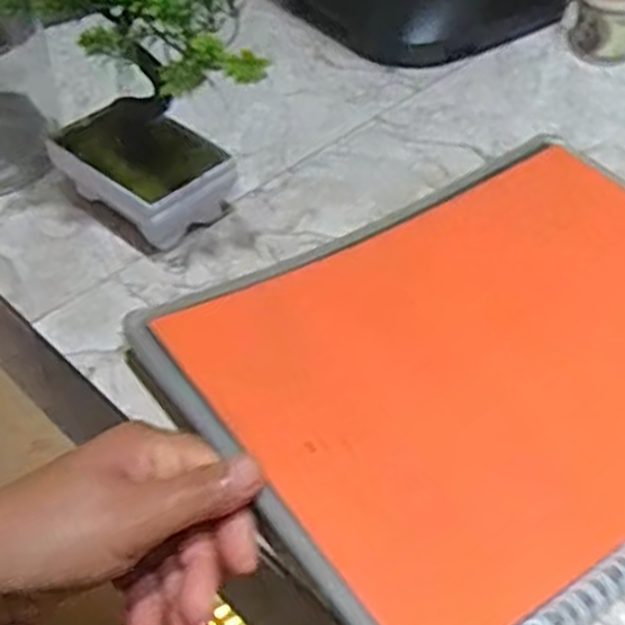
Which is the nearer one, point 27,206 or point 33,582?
point 33,582

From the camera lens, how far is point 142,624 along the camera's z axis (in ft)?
1.193

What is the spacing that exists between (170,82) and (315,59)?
0.929ft

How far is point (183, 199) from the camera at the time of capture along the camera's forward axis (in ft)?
1.570

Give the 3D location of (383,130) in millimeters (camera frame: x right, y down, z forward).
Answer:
(49, -126, 592)

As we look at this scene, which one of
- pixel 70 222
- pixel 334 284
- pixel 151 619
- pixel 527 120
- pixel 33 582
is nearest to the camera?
pixel 33 582

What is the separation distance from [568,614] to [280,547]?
0.381 ft

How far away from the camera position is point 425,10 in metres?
0.635

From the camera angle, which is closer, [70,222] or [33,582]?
[33,582]

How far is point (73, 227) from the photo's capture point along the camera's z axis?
52.0 centimetres

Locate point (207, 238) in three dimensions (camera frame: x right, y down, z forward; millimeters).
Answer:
(-62, -44, 508)

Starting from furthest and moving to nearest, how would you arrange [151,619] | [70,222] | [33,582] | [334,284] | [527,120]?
[527,120] → [70,222] → [334,284] → [151,619] → [33,582]

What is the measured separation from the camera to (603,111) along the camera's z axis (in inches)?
23.69

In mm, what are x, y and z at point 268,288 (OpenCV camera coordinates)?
(-23, -13, 449)

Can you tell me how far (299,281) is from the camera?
458mm

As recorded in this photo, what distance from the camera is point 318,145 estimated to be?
22.76 inches

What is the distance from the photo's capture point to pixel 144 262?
49.5 cm

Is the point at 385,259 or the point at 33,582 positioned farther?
the point at 385,259

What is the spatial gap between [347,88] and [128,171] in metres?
0.213

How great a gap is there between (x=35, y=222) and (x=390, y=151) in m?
0.234

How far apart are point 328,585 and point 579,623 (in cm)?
9.5

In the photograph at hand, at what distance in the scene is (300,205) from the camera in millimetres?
531

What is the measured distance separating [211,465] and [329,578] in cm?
6.4
